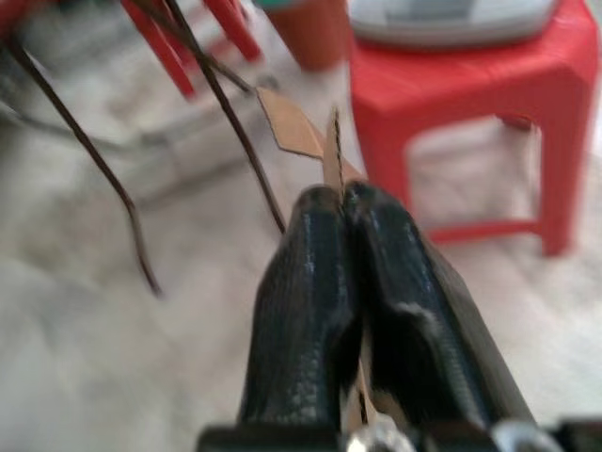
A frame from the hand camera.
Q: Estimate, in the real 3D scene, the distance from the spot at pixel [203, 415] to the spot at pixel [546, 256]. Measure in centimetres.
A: Approx. 81.0 cm.
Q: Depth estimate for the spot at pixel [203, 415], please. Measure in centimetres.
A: Approx. 87.7 cm.
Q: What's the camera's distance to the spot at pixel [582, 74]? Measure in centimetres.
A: Approx. 39.7 cm.
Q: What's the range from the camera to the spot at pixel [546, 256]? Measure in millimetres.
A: Approx. 745 mm.
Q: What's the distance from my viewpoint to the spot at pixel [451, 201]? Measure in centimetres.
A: Approx. 88.4 cm.
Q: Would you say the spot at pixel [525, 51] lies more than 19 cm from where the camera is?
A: Yes.
